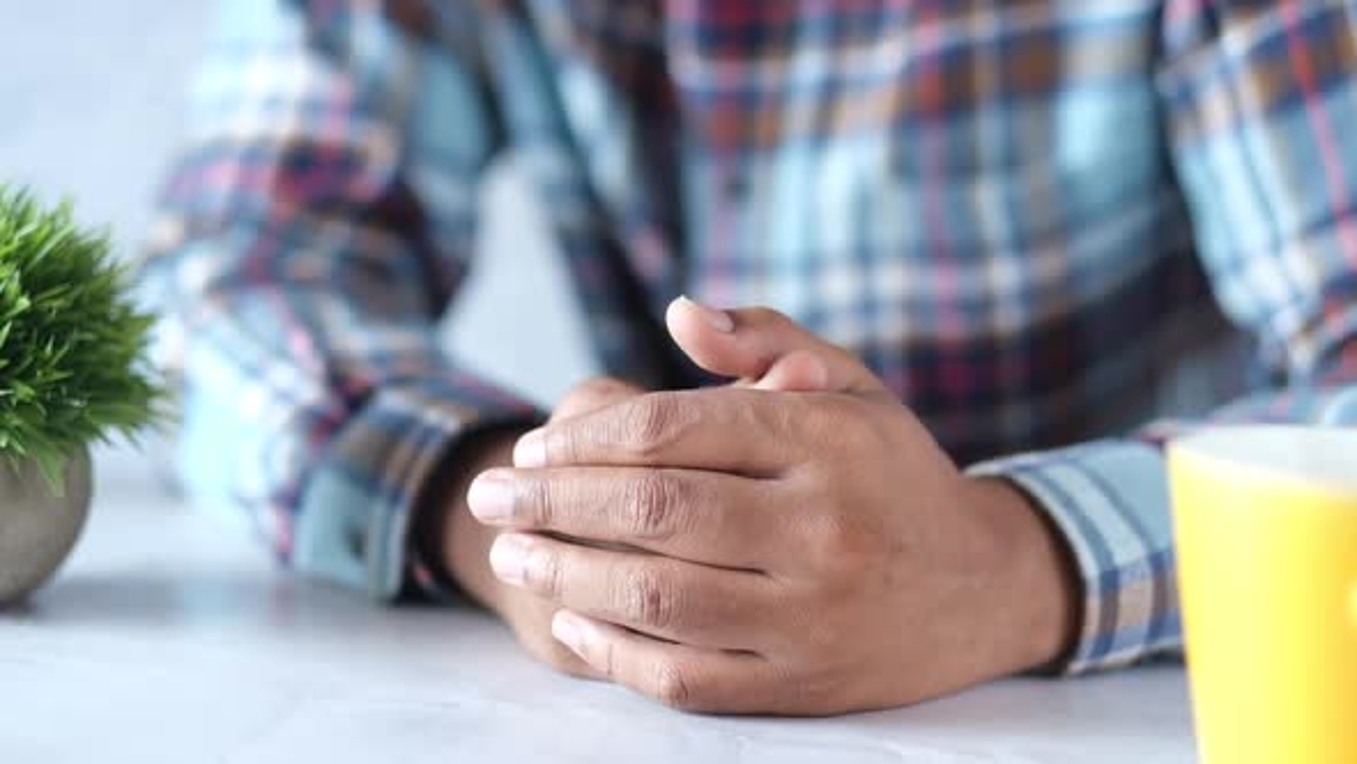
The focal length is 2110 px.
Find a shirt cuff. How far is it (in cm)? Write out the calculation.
Pixel: (387, 479)
Opposite edges: (313, 574), (463, 385)
Apparent span = √((463 − 313)² + (574 − 385)²) = 241 px
True span ≈ 7.5 cm
Depth = focal length × true span ÷ apparent span = 2110 × 7.5 ÷ 241 = 65.7 cm
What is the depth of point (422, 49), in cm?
86.3
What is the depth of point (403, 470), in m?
0.651
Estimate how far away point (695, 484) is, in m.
0.536
